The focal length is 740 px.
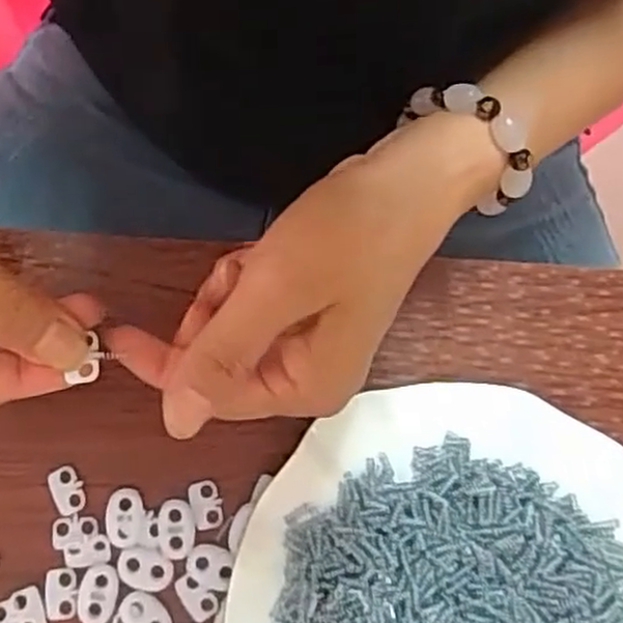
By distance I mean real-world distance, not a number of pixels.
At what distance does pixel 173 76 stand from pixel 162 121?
1.08 inches

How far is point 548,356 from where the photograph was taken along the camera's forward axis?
1.186 feet

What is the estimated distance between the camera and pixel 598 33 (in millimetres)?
280

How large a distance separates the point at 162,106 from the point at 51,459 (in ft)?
0.68

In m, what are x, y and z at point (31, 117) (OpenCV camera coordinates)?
(-0.188, -0.129, 0.465)

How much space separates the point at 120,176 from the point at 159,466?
213 mm

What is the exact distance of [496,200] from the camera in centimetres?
27.9

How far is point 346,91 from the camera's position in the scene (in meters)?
0.38

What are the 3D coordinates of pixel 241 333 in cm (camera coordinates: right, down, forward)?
(-2.3, 0.6, 23.7)

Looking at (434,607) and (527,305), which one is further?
(527,305)

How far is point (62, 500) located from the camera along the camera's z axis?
31.7 centimetres

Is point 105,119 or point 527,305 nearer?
point 527,305

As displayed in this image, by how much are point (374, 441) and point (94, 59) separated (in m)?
0.27

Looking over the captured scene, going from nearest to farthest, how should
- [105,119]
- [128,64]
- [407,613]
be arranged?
[407,613] → [128,64] → [105,119]

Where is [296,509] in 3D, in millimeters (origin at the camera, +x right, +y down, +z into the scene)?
(-7, 78, 315)

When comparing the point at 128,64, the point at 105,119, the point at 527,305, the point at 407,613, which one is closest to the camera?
the point at 407,613

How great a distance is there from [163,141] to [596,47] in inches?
9.34

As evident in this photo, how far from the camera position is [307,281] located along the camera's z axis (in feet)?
0.77

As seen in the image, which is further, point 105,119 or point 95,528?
point 105,119

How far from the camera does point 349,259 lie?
0.786 feet

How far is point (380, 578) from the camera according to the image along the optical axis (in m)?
0.31

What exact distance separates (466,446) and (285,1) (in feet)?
0.79

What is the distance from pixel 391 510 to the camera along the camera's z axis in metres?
0.32
